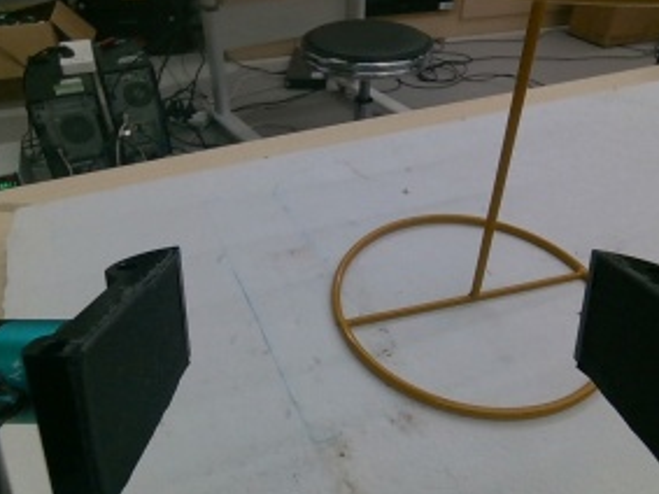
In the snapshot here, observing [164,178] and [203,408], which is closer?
[203,408]

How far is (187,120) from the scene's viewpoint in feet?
6.434

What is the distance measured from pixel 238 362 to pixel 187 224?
0.436 ft

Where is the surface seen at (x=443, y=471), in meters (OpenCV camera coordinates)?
(0.049, 0.096, 0.213)

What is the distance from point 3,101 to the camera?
221.1 centimetres

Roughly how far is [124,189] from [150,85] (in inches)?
51.73

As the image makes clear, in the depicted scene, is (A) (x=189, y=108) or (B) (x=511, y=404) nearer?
(B) (x=511, y=404)

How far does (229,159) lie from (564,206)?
276mm

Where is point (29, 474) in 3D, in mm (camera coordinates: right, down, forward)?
(-128, 97, 214)

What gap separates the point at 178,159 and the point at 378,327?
264 millimetres

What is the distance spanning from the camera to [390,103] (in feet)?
6.474

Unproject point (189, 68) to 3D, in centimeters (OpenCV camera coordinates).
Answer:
(-68.1, -86.8, 247.3)

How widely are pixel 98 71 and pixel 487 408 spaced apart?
154.1 centimetres

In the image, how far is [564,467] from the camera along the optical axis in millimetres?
214

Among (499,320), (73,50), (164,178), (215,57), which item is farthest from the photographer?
(215,57)

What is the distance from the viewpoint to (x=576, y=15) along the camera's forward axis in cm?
288.1

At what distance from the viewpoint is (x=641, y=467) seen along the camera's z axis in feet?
0.700

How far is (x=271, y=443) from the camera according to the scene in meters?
0.224

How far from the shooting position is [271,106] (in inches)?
84.41

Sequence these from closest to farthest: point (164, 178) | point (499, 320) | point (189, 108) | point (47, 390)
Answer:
1. point (47, 390)
2. point (499, 320)
3. point (164, 178)
4. point (189, 108)

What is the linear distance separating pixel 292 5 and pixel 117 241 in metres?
1.740

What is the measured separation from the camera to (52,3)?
229.6cm

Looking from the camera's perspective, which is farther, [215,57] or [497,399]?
[215,57]
